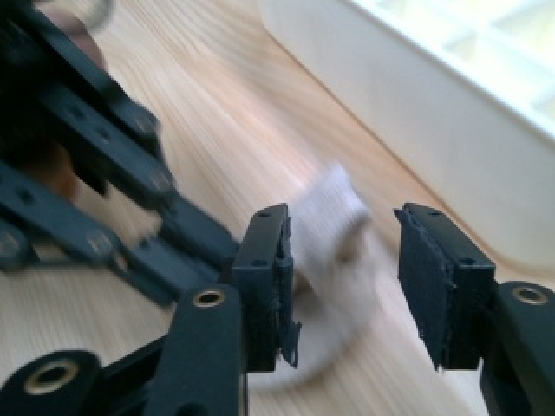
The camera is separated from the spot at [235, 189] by 21.1 cm.
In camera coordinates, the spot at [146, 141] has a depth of 13.9 cm.
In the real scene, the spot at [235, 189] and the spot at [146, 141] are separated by 7.6 cm, point to point.
